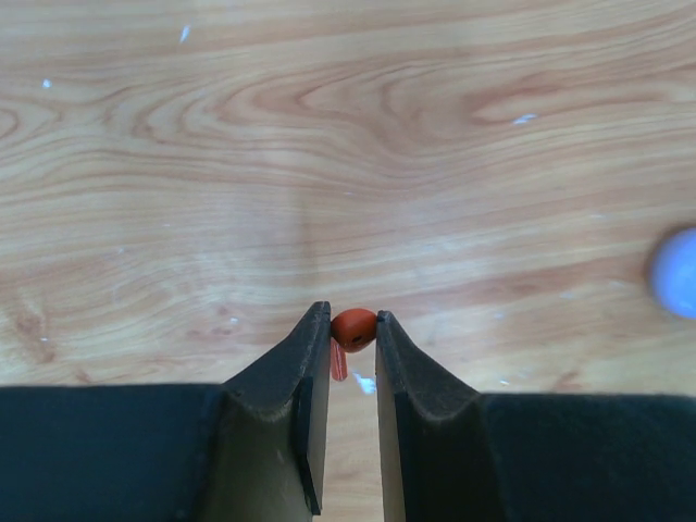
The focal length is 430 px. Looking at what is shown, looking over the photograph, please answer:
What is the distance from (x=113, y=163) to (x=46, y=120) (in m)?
0.03

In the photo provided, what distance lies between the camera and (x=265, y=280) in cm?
21.3

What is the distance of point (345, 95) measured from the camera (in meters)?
0.20

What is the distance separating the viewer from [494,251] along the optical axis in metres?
0.22

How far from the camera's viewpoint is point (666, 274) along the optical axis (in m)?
0.22

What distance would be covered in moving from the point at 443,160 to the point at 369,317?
4.21 inches

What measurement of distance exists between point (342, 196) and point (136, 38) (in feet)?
0.38

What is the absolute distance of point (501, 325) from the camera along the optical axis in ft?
0.76

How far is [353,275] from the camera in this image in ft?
0.71

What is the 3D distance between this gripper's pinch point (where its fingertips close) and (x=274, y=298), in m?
0.08

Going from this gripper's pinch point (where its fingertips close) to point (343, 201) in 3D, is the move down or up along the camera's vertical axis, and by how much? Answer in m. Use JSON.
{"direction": "up", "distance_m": 0.050}

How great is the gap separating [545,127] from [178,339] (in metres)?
0.21

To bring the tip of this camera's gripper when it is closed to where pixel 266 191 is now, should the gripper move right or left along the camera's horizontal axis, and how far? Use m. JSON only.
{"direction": "left", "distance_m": 0.041}

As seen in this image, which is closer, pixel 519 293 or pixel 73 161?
pixel 73 161

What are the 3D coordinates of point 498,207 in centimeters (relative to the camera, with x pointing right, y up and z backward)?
(7.4, 3.0, -21.9)

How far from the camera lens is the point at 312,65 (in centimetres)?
19.6

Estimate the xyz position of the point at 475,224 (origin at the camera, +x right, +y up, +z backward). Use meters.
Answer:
(0.063, 0.021, -0.219)

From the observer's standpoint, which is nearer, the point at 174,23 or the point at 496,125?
the point at 174,23

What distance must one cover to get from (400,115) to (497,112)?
0.05 meters

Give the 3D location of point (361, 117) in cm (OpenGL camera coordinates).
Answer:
(0.3, 7.0, -20.3)

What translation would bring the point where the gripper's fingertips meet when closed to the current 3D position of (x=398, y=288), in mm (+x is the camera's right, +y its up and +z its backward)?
(24, 6, -72)

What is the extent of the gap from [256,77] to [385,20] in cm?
6.6

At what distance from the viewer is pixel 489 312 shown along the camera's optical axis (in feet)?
0.76

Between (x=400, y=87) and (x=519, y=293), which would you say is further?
(x=519, y=293)

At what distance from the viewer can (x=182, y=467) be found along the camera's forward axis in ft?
0.10
